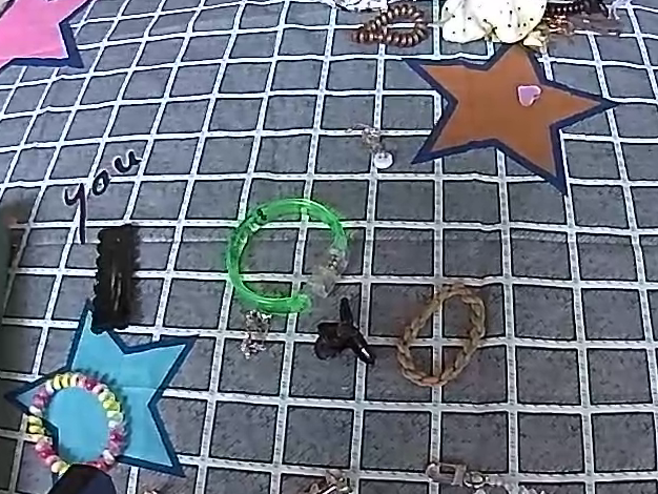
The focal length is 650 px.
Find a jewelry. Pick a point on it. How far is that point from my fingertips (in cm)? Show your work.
Where the fingertips would meet: at (392, 465), depth ~ 12.9 cm
Jewelry: at (454, 288), depth ~ 38.4 cm
Ahead = object depth - fingertip depth = 38.4 - 12.9 = 25.5 cm
Right of the fingertips ~ 3.9 cm
Down from the fingertips ~ -3.6 cm
Distance = sqrt(ahead**2 + right**2 + down**2) = sqrt(25.5**2 + 3.9**2 + (-3.6)**2) = 26.0 cm
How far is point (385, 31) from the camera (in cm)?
49.5
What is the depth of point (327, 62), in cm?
48.5
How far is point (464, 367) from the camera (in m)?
0.365
